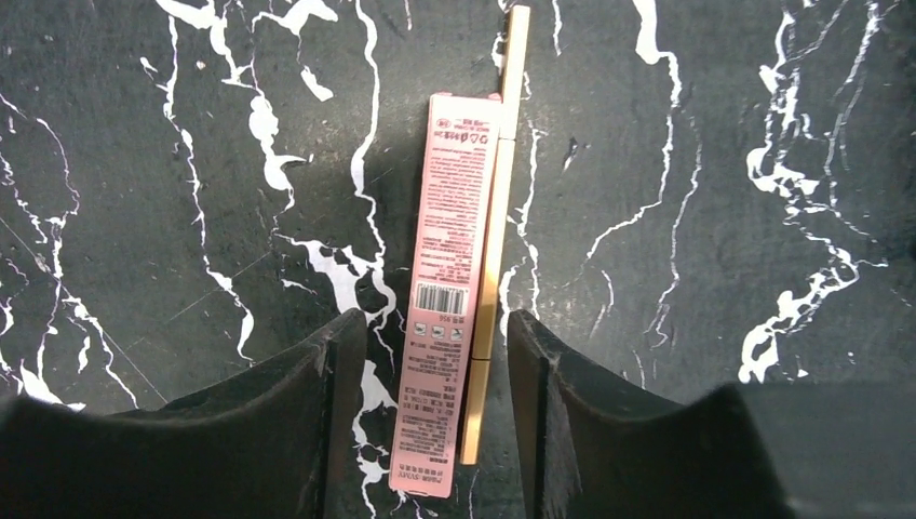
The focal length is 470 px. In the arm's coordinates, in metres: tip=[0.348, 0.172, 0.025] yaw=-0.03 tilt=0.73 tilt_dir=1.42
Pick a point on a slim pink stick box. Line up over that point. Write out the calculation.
Slim pink stick box: at (448, 292)
Spot straight below the gripper: (434, 319)
Error right in the picture: about 0.004 m
Error up in the picture: about 0.010 m
Picture right, in the arm's axes = (cos(yaw), sin(yaw)) = (cos(-0.03), sin(-0.03)) = (1.000, -0.030)
Picture up, in the arm's axes = (-sin(yaw), cos(yaw)) = (0.030, 1.000)
Move = error right * picture right + error up * picture up = 0.004 * (1.000, -0.030) + 0.010 * (0.030, 1.000) = (0.004, 0.010) m
Goal = tip + move = (0.348, 0.172) + (0.004, 0.010) = (0.352, 0.182) m
Distance to move = sqrt(0.004^2 + 0.010^2) = 0.011 m
Lined up before the move (within 0.02 m)? 0.011 < 0.02, so yes
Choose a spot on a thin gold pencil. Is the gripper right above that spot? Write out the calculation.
Thin gold pencil: at (496, 215)
Spot straight below the gripper: (434, 319)
Error right in the picture: about 0.021 m
Error up in the picture: about 0.033 m
Picture right, in the arm's axes = (cos(yaw), sin(yaw)) = (cos(-0.03), sin(-0.03)) = (1.000, -0.030)
Picture up, in the arm's axes = (-sin(yaw), cos(yaw)) = (0.030, 1.000)
Move = error right * picture right + error up * picture up = 0.021 * (1.000, -0.030) + 0.033 * (0.030, 1.000) = (0.022, 0.032) m
Goal = tip + move = (0.348, 0.172) + (0.022, 0.032) = (0.370, 0.204) m
Distance to move = sqrt(0.022^2 + 0.032^2) = 0.039 m
Lined up (within 0.02 m)? 0.039 >= 0.02, so no
